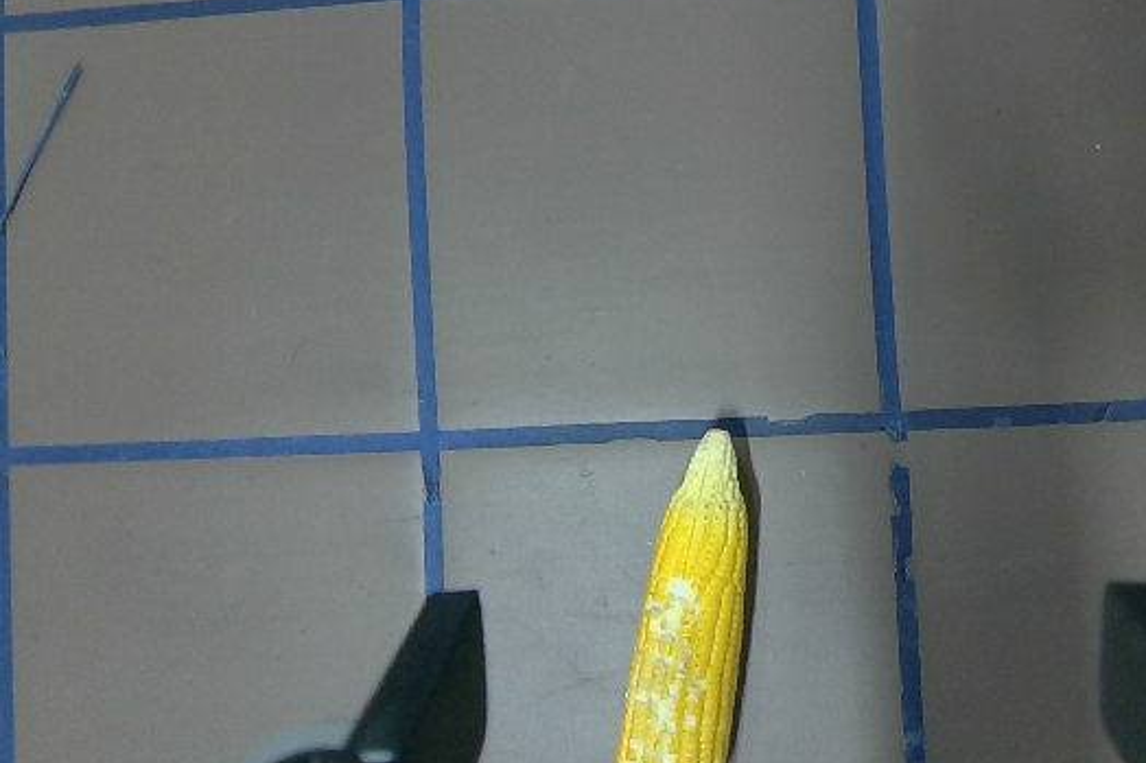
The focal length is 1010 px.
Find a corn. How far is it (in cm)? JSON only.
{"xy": [679, 724], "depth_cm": 46.7}
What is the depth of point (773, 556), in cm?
51.0
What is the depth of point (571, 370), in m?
0.522
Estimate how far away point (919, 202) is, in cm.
51.0
